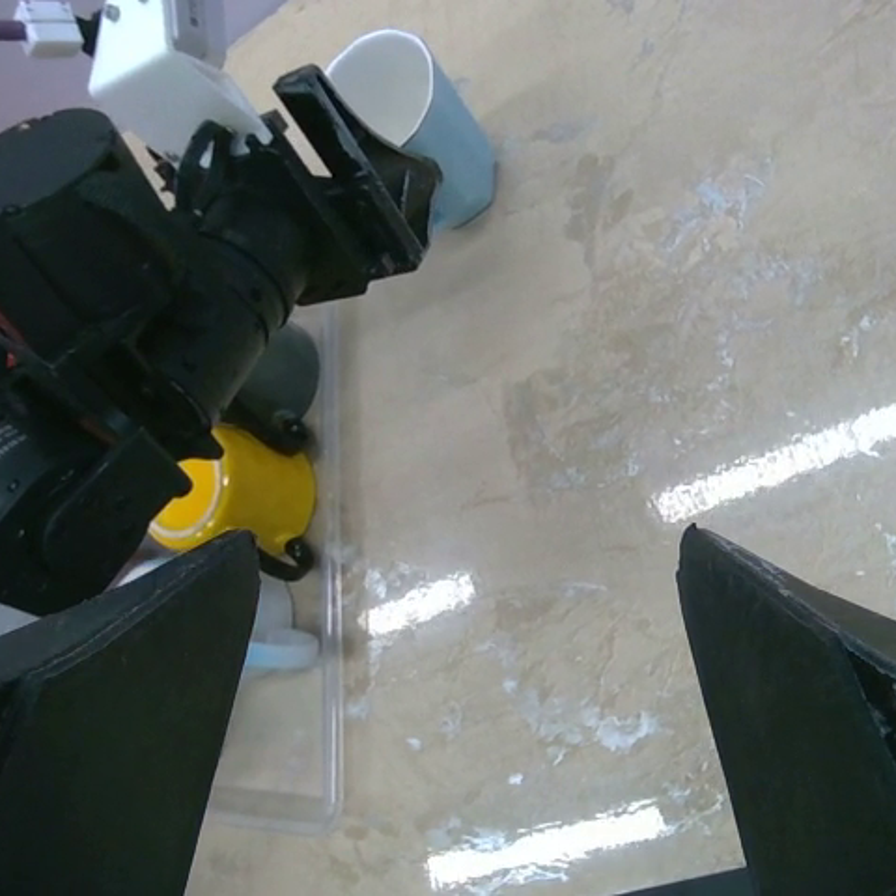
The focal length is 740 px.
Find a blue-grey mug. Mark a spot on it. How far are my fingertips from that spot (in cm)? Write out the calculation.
Where the fingertips would meet: pixel (465, 547), depth: about 14.9 cm
Blue-grey mug: pixel (389, 79), depth: about 42.8 cm
Forward = object depth - fingertip depth = 42.8 - 14.9 = 27.9 cm
Right of the fingertips: about -4.7 cm
Down from the fingertips: about -24.1 cm
Total distance = sqrt(forward^2 + right^2 + down^2) = sqrt(27.9^2 + (-4.7)^2 + (-24.1)^2) = 37.2 cm
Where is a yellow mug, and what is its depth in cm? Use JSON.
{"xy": [260, 490], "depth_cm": 47.2}
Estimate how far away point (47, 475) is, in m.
0.243
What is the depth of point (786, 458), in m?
0.394
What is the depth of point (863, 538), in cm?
37.2
